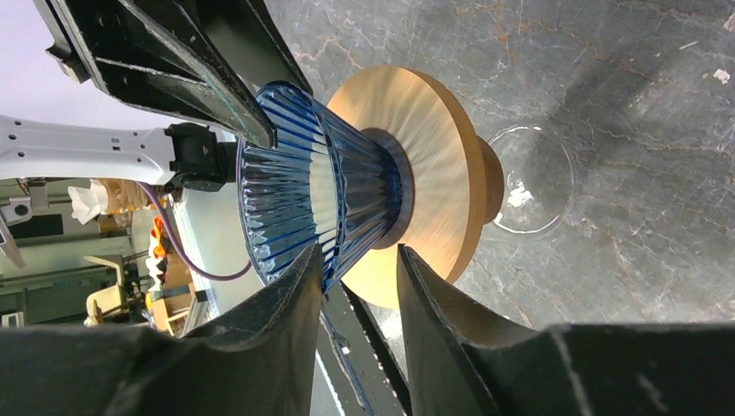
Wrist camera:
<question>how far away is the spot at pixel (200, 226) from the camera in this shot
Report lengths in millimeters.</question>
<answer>I'd say 925 mm.</answer>
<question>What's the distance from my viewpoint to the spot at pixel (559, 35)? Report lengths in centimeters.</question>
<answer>Depth: 26.0 cm.</answer>
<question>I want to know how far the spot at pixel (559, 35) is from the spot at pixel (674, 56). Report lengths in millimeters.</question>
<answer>It's about 68 mm.</answer>
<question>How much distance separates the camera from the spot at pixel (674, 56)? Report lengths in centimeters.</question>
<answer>Around 21.5 cm.</answer>
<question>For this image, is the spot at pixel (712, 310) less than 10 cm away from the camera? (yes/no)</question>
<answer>no</answer>
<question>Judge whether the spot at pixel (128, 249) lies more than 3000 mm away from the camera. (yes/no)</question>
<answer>yes</answer>
